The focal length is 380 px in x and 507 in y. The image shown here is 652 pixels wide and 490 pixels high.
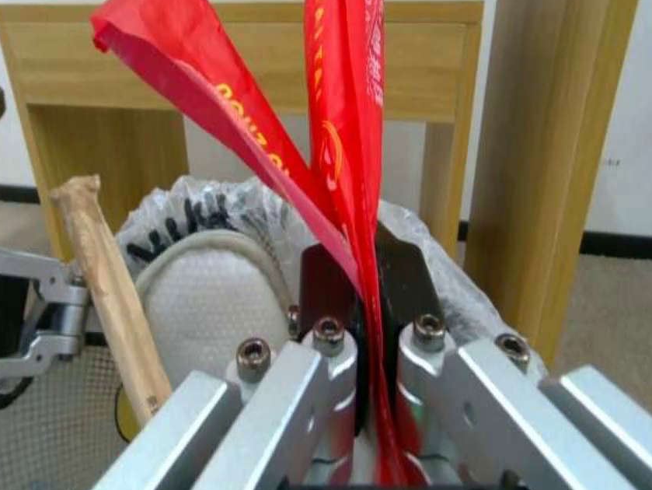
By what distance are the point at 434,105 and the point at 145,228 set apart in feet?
1.05

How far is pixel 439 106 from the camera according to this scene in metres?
0.40

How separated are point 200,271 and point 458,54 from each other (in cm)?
32.9

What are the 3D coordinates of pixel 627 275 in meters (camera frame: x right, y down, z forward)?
(0.770, 0.059, 0.963)

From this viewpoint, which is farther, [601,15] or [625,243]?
[625,243]

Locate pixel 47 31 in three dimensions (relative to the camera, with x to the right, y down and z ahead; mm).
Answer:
(-332, -191, 436)

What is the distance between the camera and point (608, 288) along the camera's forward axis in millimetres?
924

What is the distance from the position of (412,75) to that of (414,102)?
0.070 feet

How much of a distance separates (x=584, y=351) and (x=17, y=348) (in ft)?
2.96

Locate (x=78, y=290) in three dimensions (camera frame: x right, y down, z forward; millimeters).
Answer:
(-99, 14, 148)

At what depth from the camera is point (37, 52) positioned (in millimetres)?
447

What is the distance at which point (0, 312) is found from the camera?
0.13m

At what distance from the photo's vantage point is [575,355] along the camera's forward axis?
0.76m

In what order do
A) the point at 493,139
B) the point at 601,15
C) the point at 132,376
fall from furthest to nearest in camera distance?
the point at 493,139, the point at 601,15, the point at 132,376

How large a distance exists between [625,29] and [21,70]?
65.6 cm

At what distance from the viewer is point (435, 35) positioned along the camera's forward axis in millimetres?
380

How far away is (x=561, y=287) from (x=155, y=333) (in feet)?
1.37

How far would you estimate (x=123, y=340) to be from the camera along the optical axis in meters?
0.14

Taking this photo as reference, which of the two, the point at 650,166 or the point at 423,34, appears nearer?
the point at 423,34

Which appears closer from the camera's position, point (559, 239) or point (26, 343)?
point (26, 343)

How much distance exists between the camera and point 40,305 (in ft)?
0.47

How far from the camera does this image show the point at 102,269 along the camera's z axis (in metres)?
0.15

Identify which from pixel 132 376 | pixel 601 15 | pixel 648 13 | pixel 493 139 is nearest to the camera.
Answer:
pixel 132 376
